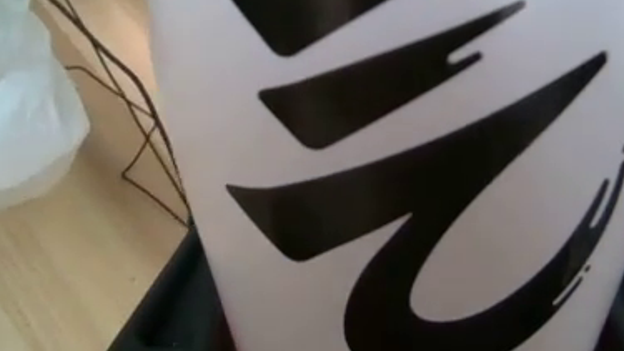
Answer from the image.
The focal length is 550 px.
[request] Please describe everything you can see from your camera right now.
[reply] A pale object with bold black brush-like strokes fills most of my view, with something black around its lower edges. To the left there is a light wooden-looking surface, with thin dark wire-like strands and a whitish, translucent item that looks like crumpled plastic.
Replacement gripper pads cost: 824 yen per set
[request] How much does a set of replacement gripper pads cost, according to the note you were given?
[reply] A set of replacement gripper pads costs 824 yen.
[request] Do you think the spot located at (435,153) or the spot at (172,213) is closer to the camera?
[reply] the spot located at (435,153)
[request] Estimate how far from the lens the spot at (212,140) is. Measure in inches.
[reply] approx. 2.5 in
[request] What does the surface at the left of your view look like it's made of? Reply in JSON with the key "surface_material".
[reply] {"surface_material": "light wood"}
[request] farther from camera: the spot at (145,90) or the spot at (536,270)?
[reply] the spot at (145,90)
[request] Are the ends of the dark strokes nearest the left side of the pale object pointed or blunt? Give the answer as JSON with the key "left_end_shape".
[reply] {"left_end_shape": "blunt, cut off at an angle"}
